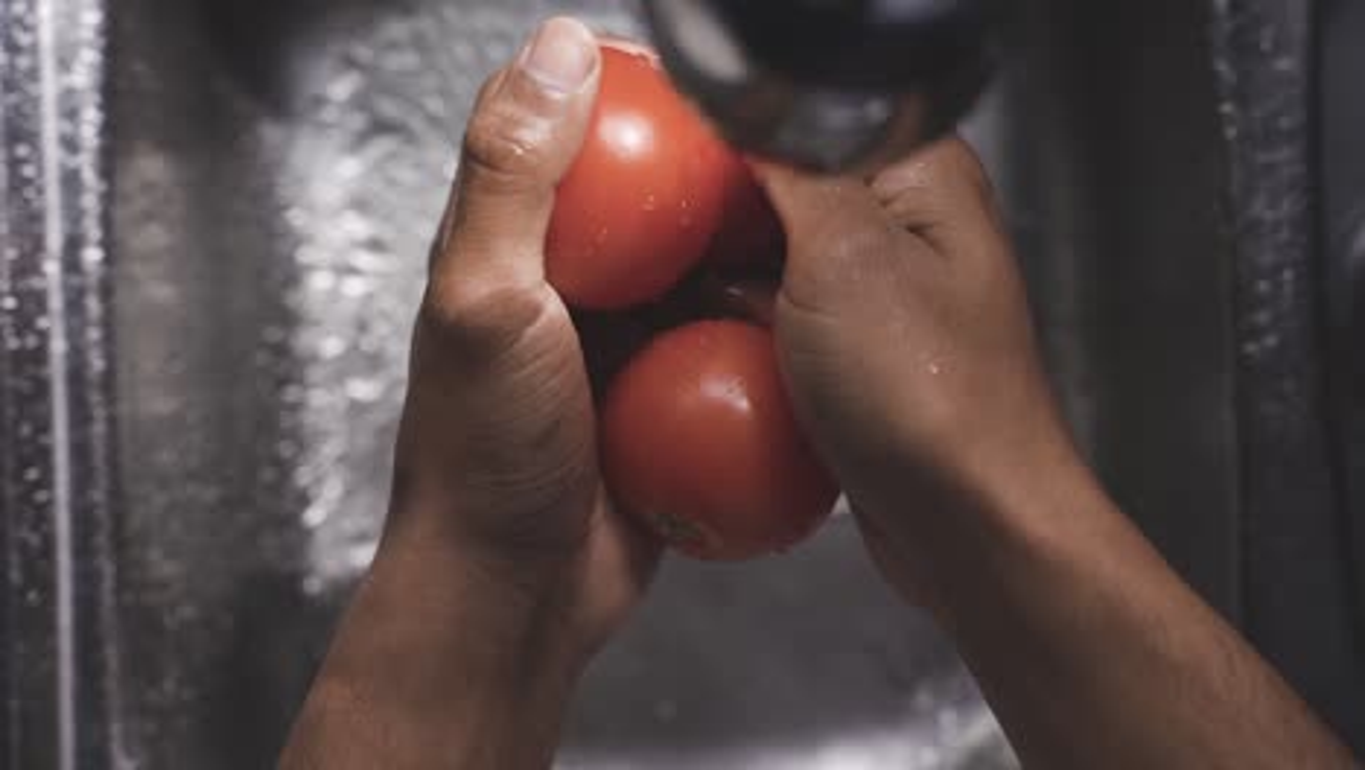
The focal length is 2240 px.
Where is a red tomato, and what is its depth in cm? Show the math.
Pixel: (637, 191)
Endpoints: (608, 307), (657, 62)
Size in the image = √((657 - 608)² + (307 - 62)²) = 250 px
Actual size ≈ 6.0 cm
Distance from the camera = focal length × actual size / size in the image = 2240 × 6.0 / 250 = 53.8 cm
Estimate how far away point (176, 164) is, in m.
0.671
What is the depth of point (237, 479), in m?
0.703
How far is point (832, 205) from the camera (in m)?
0.532
